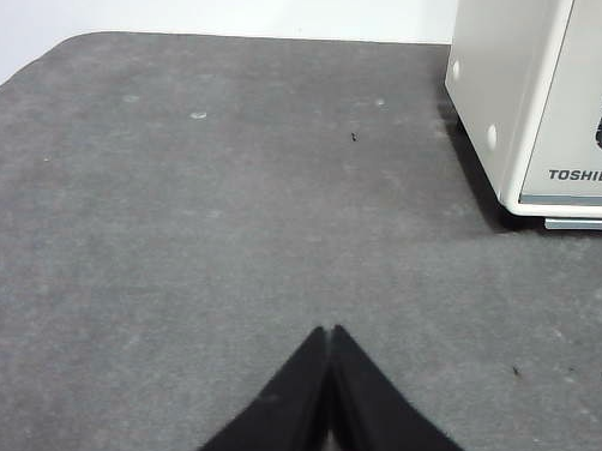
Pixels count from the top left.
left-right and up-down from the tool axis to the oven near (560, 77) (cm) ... right: 12, up: 4
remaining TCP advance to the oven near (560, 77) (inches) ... 7
